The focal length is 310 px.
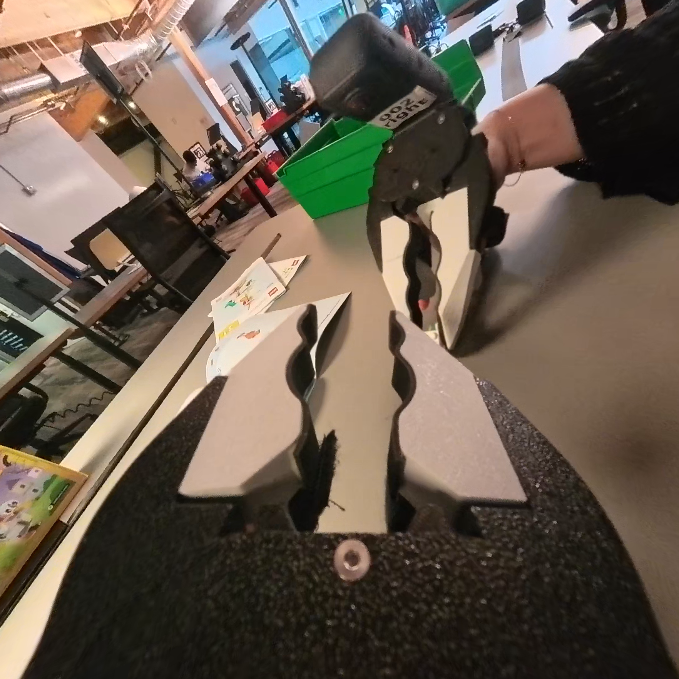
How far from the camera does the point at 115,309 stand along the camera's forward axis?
89.10 inches

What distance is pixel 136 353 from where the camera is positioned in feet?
10.915

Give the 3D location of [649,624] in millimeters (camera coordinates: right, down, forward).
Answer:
(46, 43, 44)

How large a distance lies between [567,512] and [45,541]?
49.6 centimetres

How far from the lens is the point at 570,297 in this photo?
20.1 centimetres

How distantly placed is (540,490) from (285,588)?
2.07 inches

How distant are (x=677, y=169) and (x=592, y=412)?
0.706 feet

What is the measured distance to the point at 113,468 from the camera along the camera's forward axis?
37.6 centimetres

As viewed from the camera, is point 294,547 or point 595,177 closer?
point 294,547

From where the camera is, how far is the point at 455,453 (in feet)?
0.229

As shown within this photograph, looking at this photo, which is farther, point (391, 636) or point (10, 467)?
point (10, 467)

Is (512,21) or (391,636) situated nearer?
(391,636)

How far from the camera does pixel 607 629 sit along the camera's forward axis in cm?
4.4

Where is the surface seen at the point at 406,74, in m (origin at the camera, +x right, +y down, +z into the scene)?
(0.037, -0.145, 0.171)

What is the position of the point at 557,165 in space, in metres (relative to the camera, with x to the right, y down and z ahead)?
(0.202, -0.160, 0.282)

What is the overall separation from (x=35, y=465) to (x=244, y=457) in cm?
44.0

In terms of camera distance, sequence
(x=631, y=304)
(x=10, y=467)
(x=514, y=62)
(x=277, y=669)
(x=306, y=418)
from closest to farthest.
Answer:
1. (x=277, y=669)
2. (x=306, y=418)
3. (x=631, y=304)
4. (x=10, y=467)
5. (x=514, y=62)

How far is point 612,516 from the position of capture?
0.403ft

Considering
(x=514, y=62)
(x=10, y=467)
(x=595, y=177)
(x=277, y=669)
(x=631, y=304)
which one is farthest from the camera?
(x=514, y=62)

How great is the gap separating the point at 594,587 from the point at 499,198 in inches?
14.13

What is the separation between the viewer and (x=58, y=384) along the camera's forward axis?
4.216 metres

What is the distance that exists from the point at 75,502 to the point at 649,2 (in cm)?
147.0

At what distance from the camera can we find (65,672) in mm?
42
